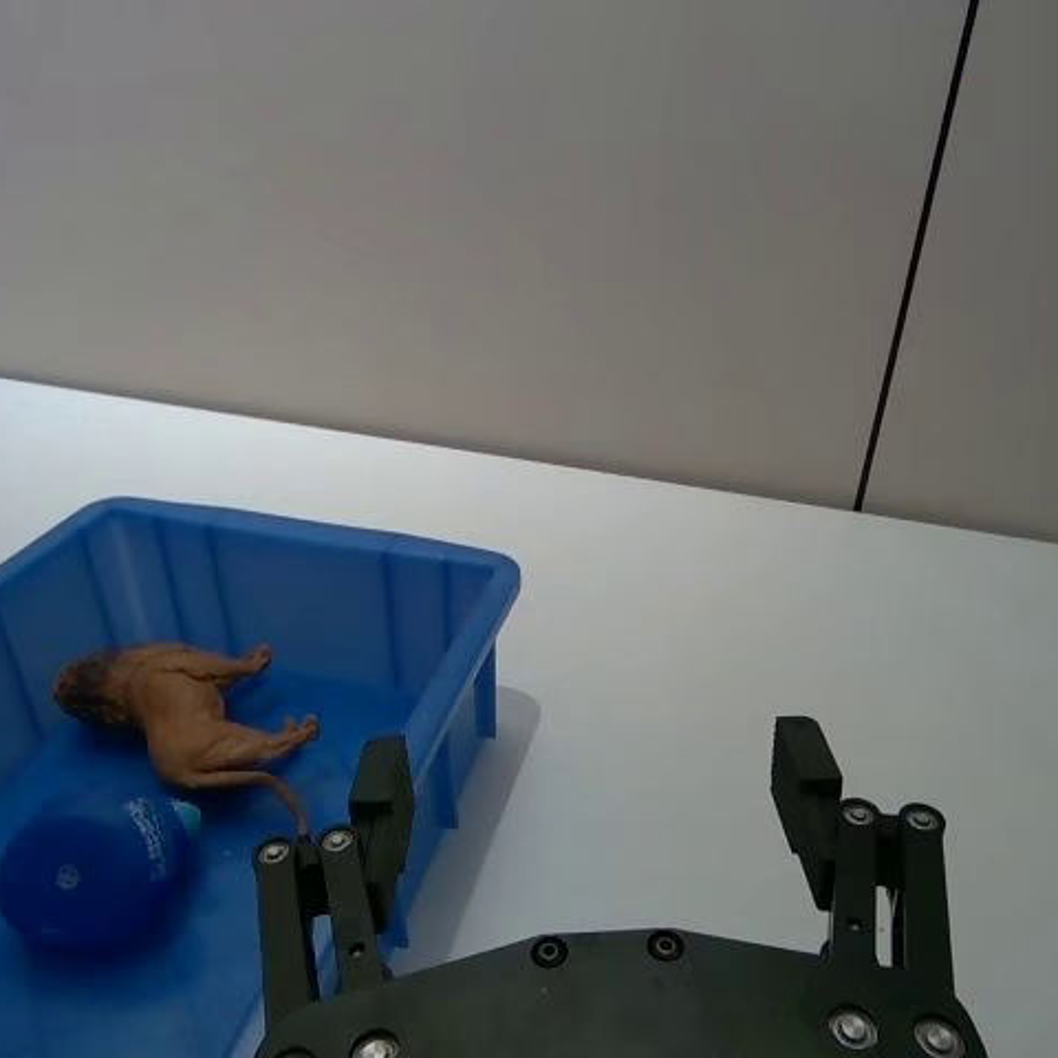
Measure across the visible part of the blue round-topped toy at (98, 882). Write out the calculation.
True size ≈ 4.4 cm
Endpoints: (98, 796), (98, 951)
Size in pixels = 951 − 796 = 155 px
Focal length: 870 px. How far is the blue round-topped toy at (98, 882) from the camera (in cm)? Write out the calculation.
Depth = focal length × true size / size in pixels = 870 × 4.4 / 155 = 24.7 cm
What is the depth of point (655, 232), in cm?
47.8
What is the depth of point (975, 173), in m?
0.43
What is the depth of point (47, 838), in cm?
24.5
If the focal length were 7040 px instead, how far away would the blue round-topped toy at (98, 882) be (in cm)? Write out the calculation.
Depth = focal length × true size / size in pixels = 7040 × 4.4 / 155 = 199.8 cm
